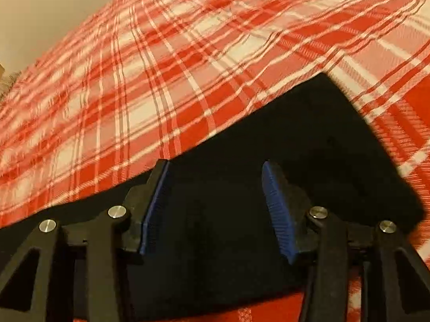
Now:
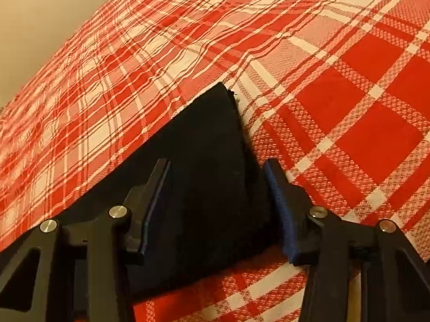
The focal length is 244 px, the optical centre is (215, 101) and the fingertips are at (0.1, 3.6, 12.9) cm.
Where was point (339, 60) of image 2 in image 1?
out of view
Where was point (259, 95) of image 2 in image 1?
[363, 91]
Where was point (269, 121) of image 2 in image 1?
[381, 117]
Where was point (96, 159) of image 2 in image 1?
[141, 138]
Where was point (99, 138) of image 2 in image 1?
[143, 116]
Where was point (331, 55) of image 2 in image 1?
[426, 64]
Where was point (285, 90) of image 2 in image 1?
[388, 90]
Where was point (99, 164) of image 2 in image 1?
[144, 144]
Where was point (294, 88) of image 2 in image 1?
[398, 89]
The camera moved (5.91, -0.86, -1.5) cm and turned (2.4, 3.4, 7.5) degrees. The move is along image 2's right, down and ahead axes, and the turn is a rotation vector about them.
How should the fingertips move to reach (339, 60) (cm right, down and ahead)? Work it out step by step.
Match in image 1: out of view, so can't triangulate
Depth ≈ 13.6 cm
Right of the camera ≈ 7.7 cm
Down from the camera ≈ -2.6 cm
Offset = (right, down, depth) − fingertips = (7.7, -2.6, 13.6) − (0.1, 3.6, 12.9) = (7.6, -6.2, 0.7) cm
Is that point where the fingertips would close? no
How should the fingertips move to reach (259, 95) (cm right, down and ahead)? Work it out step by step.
Match in image 1: (363, 91)
Lens distortion: too large to triangulate
Depth ≈ 16.4 cm
Right of the camera = (x − centre x) × depth / focal length = (259 − 215) × 16.4 / 244 = 3.0 cm
Down from the camera = (y − centre y) × depth / focal length = (95 − 101) × 16.4 / 244 = -0.4 cm
Offset = (right, down, depth) − fingertips = (3.0, -0.4, 16.4) − (0.1, 3.6, 12.9) = (2.9, -4.0, 3.5) cm
Is that point where the fingertips would close? no
